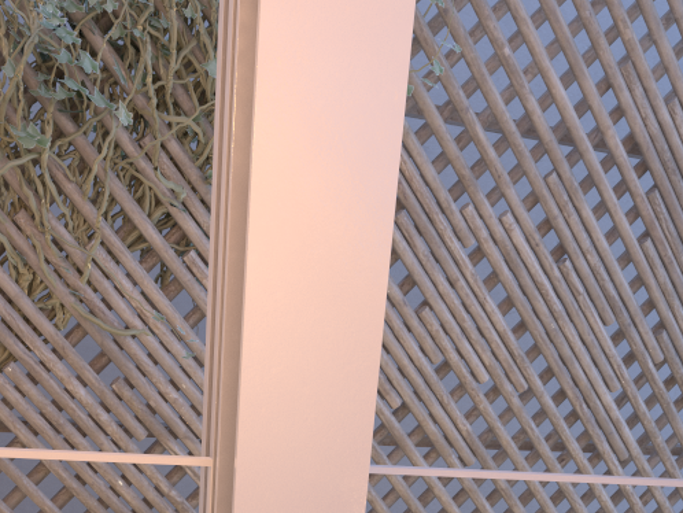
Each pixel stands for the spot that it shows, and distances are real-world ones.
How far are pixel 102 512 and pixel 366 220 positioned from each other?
67.1 inches

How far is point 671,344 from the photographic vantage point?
344cm

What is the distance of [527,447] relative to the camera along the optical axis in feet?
11.1

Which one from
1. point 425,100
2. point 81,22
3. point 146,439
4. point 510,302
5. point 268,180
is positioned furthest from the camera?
point 146,439

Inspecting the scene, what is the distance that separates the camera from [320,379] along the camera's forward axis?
123 centimetres

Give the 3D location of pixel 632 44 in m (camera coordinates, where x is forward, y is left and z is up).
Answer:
(3.32, -0.73, 0.48)

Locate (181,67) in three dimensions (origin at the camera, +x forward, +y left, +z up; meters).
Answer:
(2.81, 0.34, 0.36)

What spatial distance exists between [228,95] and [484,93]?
191cm

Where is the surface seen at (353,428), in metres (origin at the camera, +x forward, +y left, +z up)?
(1.25, -0.01, -0.17)

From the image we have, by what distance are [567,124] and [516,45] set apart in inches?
8.5

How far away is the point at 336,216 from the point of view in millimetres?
1239

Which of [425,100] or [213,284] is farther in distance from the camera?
[425,100]

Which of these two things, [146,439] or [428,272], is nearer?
[428,272]

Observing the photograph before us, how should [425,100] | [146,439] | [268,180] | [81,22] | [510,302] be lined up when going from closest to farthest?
[268,180] → [81,22] → [425,100] → [510,302] → [146,439]

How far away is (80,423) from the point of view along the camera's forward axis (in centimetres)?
271

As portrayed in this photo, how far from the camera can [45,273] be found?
8.76ft

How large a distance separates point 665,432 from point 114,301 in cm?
290

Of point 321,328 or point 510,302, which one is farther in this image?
point 510,302

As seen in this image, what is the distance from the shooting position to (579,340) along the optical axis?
3.30 meters

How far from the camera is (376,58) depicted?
1250 mm

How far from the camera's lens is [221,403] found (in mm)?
1282

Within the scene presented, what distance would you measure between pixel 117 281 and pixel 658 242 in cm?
157

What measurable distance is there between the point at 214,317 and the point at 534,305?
2.01 metres
